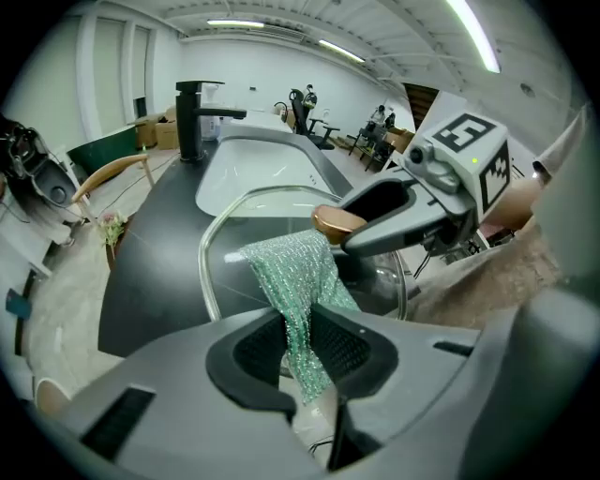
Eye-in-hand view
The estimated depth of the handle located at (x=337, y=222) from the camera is 5.5 inches.
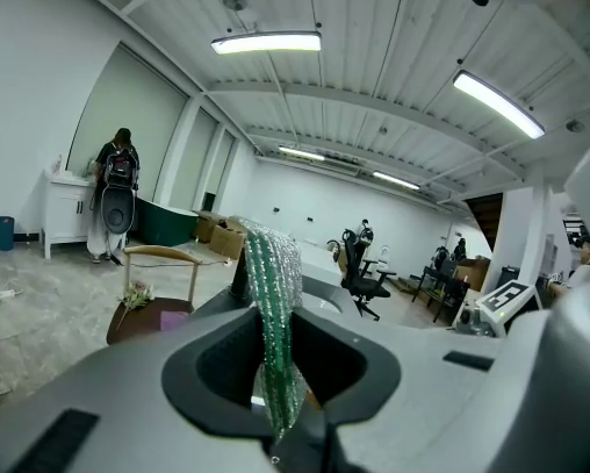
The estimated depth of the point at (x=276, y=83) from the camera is 73.4 inches.
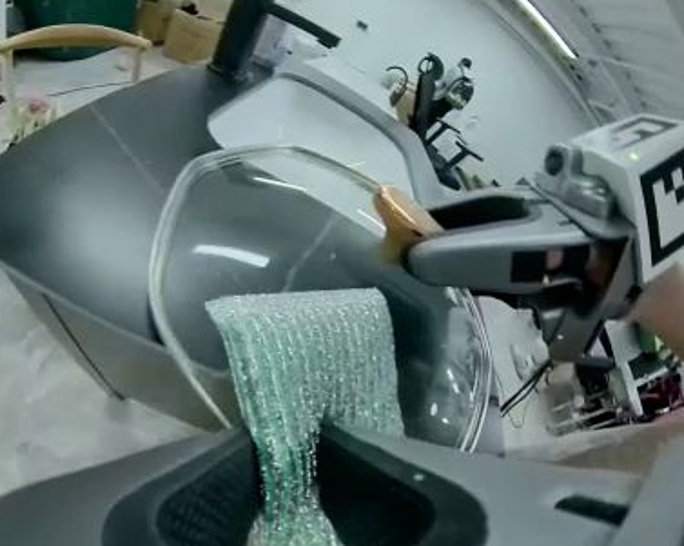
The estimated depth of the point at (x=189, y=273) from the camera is 5.6 inches.
